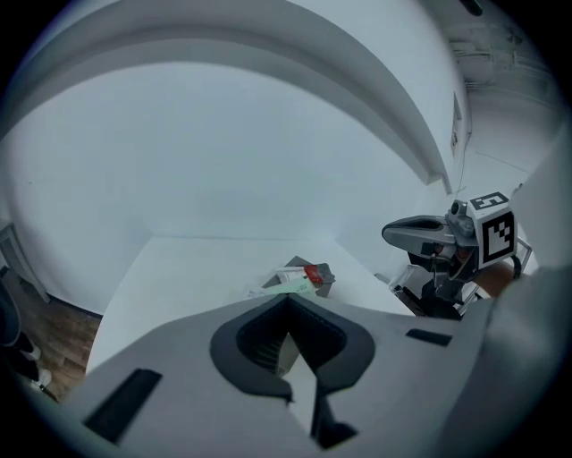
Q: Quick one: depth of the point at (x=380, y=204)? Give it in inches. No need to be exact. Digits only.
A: 27
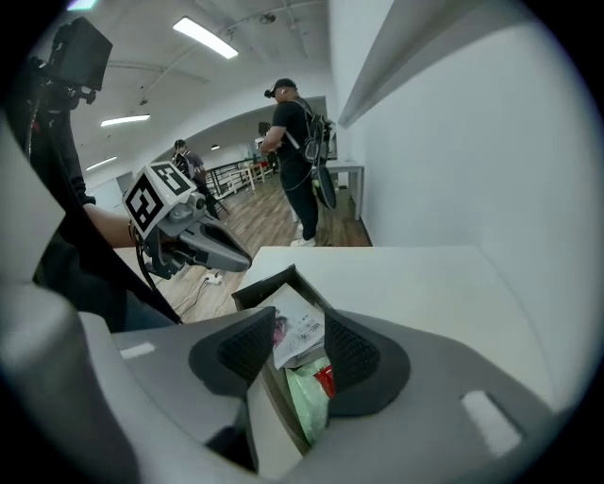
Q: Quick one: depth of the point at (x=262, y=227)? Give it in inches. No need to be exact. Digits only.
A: 86
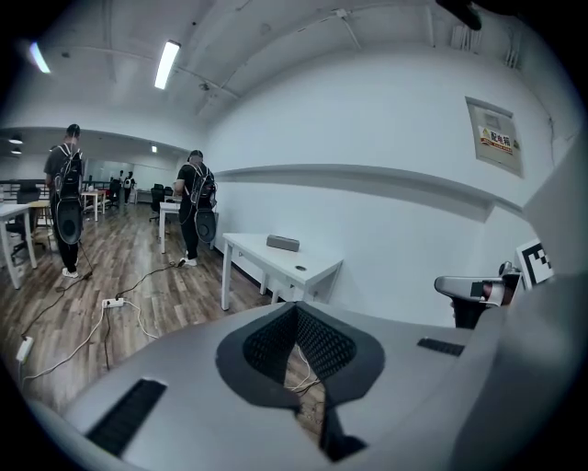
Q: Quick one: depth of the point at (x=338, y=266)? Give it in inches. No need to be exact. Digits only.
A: 42
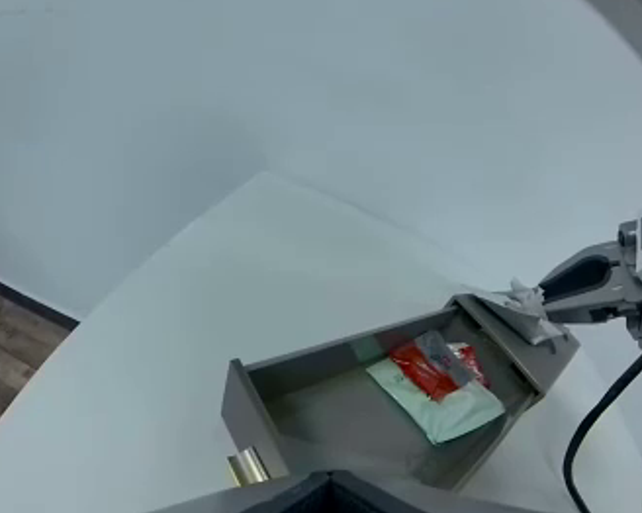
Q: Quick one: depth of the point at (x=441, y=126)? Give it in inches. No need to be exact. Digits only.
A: 20
